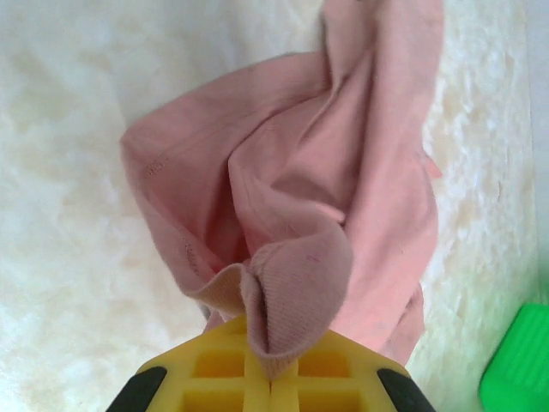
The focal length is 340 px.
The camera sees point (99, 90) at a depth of 161 millimetres.
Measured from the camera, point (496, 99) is 404 millimetres away.
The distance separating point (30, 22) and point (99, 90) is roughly 35 millimetres.
